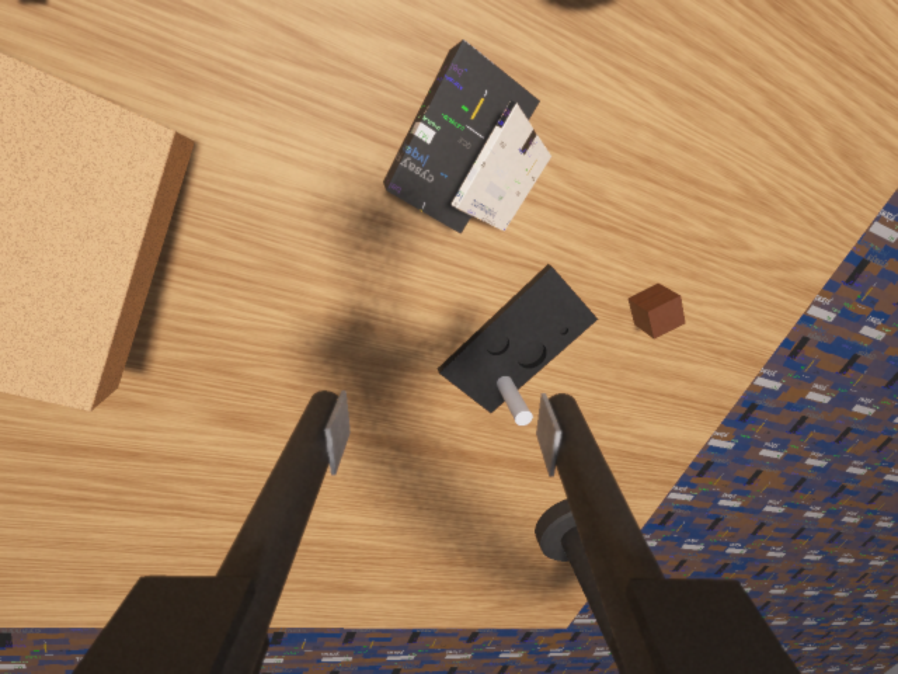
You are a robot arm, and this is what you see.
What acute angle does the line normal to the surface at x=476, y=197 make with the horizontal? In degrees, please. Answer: 43
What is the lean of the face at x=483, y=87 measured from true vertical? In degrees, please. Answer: 90
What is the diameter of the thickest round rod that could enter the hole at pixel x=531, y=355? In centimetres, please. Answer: 2.7
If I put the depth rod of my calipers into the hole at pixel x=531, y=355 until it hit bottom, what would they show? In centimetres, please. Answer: 0.8
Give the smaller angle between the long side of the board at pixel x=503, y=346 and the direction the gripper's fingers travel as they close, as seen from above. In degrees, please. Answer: 45
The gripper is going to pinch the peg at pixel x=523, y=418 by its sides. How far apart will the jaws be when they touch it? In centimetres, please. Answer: 1.4
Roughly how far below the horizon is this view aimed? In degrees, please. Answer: 60
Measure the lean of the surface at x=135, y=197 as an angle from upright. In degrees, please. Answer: 78
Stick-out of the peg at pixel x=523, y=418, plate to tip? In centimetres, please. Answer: 5.1
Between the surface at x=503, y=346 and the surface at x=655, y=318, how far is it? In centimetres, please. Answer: 12.7
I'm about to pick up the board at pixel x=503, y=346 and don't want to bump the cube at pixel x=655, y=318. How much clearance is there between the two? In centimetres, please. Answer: 3.3
